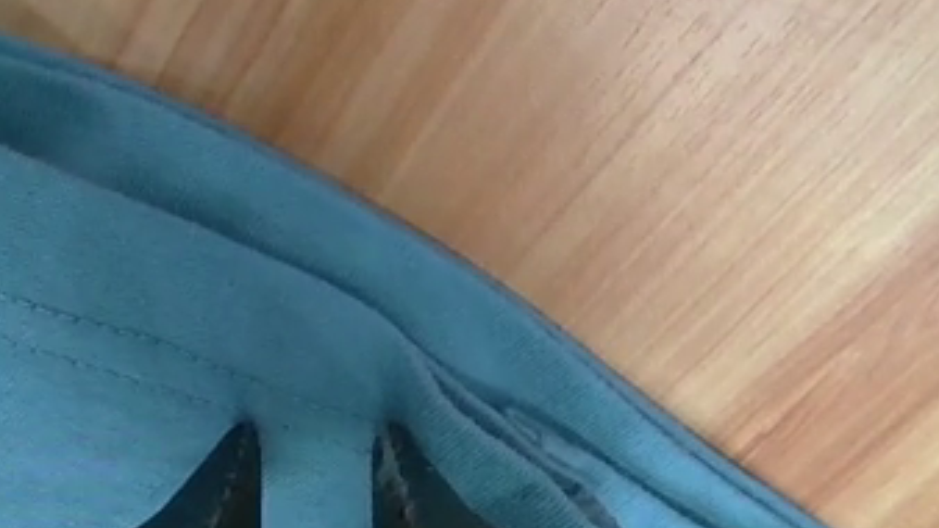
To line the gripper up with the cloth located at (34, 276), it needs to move 3.6 centimetres to the left.
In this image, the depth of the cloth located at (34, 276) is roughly 13.8 centimetres.
